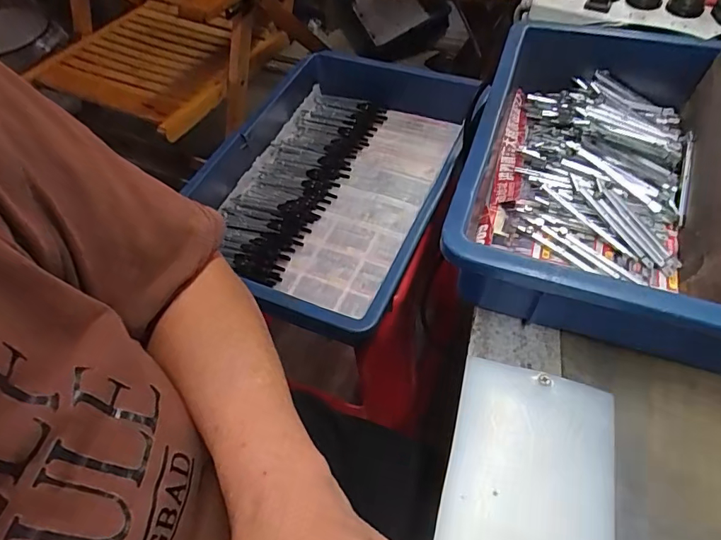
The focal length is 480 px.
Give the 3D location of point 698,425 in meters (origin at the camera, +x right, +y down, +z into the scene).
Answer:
(0.207, 0.095, 0.293)

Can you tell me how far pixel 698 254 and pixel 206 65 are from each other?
3.403ft

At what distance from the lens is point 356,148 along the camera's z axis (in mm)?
679

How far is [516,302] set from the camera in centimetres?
32.4

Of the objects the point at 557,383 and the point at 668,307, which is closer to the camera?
the point at 668,307

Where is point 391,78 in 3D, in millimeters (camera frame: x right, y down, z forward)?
(46, -285, 708)

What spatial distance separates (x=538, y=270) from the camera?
28.0cm

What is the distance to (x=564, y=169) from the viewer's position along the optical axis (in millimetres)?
396

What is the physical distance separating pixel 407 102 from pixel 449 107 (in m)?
0.081

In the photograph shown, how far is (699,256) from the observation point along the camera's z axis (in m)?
0.333

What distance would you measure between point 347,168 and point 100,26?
2.814 feet

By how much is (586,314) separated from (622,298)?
0.105 feet

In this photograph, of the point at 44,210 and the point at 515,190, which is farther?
the point at 515,190

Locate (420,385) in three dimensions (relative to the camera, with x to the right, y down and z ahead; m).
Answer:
(0.117, 0.226, 0.931)

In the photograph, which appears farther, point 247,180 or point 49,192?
point 247,180

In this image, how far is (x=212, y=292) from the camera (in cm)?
29.2

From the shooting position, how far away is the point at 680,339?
0.282 meters

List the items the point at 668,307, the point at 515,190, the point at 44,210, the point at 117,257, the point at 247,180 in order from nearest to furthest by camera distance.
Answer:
the point at 44,210 < the point at 117,257 < the point at 668,307 < the point at 515,190 < the point at 247,180

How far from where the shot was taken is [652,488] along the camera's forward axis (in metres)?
0.276

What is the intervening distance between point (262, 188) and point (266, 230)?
8.8cm

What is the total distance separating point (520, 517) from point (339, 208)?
436mm

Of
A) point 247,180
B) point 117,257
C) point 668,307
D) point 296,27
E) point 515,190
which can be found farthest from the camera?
point 296,27

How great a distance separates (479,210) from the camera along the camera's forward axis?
0.397m
